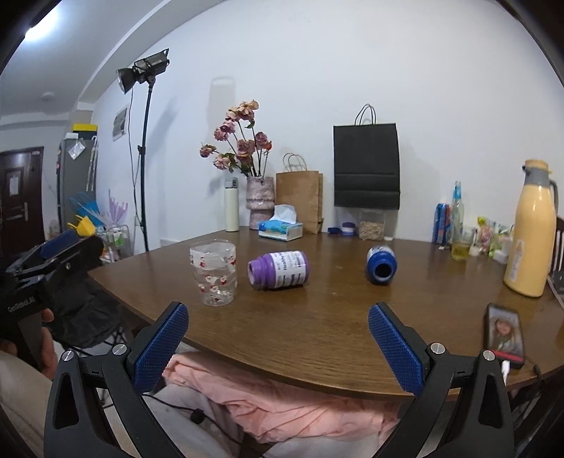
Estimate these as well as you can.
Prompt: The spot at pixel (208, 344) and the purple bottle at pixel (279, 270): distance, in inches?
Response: 6.9 inches

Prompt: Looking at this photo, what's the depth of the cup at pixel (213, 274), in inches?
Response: 11.8 inches

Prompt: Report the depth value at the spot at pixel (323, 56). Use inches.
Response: 30.1 inches

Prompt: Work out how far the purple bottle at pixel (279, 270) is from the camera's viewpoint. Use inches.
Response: 14.2 inches

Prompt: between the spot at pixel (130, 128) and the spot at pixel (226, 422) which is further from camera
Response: the spot at pixel (130, 128)

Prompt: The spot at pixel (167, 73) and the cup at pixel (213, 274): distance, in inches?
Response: 72.2 inches

